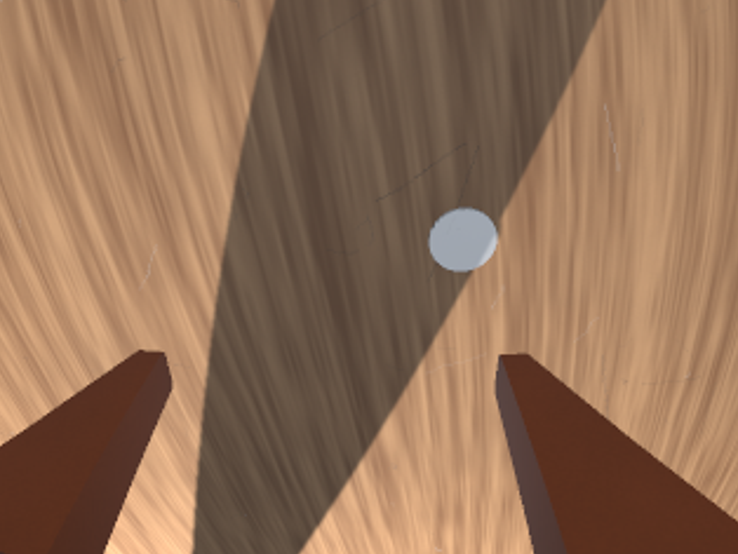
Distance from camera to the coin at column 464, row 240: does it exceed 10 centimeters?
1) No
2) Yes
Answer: 2
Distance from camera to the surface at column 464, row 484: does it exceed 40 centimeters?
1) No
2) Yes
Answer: 1
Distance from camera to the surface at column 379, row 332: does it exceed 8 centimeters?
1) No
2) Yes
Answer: 2
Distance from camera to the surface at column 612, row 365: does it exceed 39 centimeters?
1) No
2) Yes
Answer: 1
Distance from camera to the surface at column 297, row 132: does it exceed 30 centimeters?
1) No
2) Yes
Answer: 1
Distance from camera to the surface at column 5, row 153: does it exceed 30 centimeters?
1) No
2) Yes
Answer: 1
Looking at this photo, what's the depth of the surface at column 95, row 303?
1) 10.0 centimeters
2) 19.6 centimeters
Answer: 2
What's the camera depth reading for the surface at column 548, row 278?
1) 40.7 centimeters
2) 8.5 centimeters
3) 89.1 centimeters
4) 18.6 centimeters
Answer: 4
